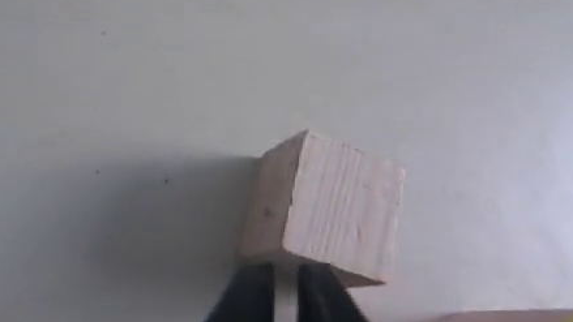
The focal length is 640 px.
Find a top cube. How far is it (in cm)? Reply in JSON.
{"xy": [324, 205], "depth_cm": 25.3}
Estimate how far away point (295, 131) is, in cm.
31.5
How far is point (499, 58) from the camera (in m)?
0.389
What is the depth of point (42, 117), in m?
0.265
